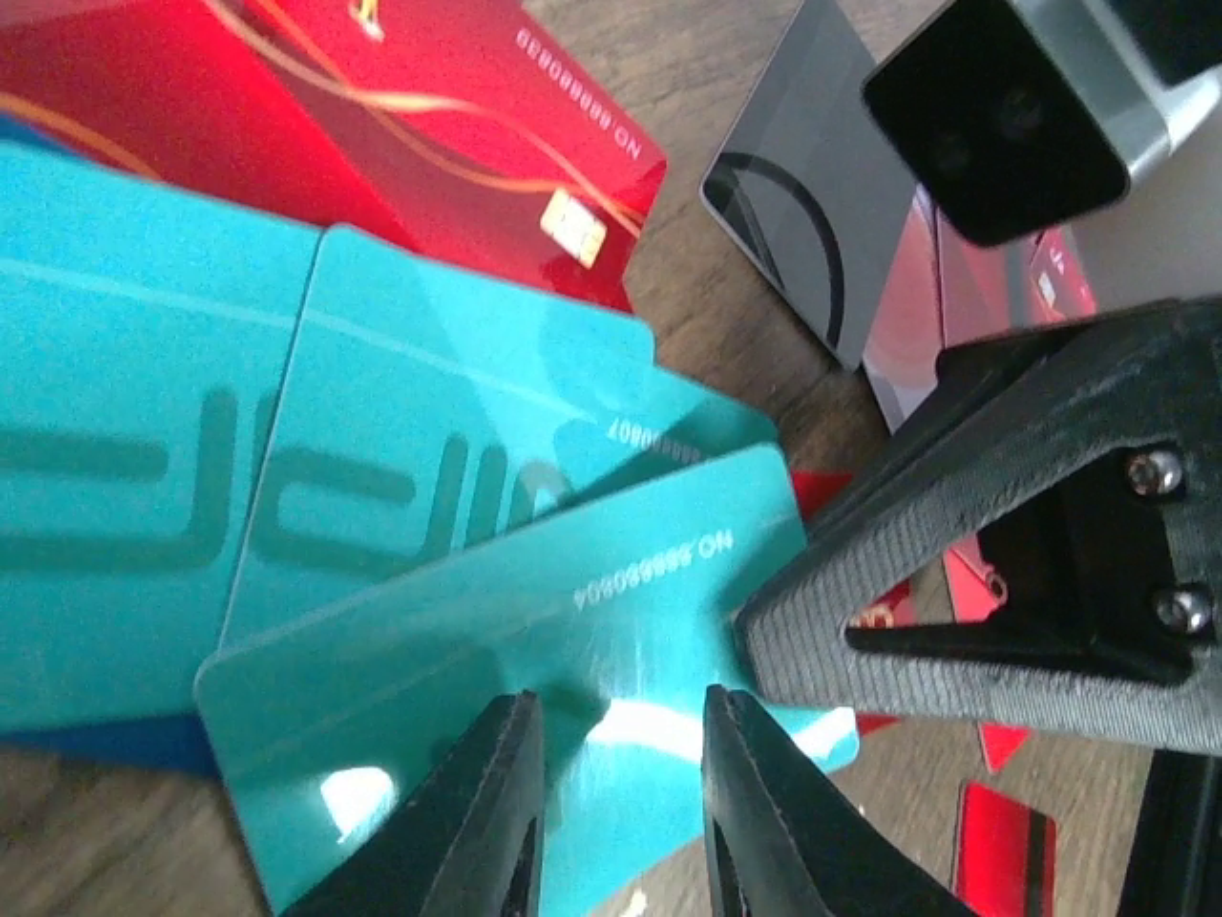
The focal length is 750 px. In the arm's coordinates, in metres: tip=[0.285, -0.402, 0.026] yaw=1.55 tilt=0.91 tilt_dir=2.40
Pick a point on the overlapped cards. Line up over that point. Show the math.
Overlapped cards: at (382, 96)
Where the gripper would land: (575, 729)
Offset right in the picture ≈ -0.032 m
Offset up in the picture ≈ 0.084 m
Picture right, in the arm's axes = (cos(yaw), sin(yaw)) = (cos(1.55), sin(1.55)) = (0.021, 1.000)
Picture up, in the arm's axes = (-sin(yaw), cos(yaw)) = (-1.000, 0.021)
Move = offset right × picture right + offset up × picture up = -0.032 × (0.021, 1.000) + 0.084 × (-1.000, 0.021) = (-0.085, -0.030) m
Goal = tip + move = (0.285, -0.402) + (-0.085, -0.030) = (0.200, -0.432) m
Distance to move = √((-0.085)² + (-0.030)²) = 0.090 m
Already lined up (within 0.02 m)? 0.090 ≥ 0.02, so no
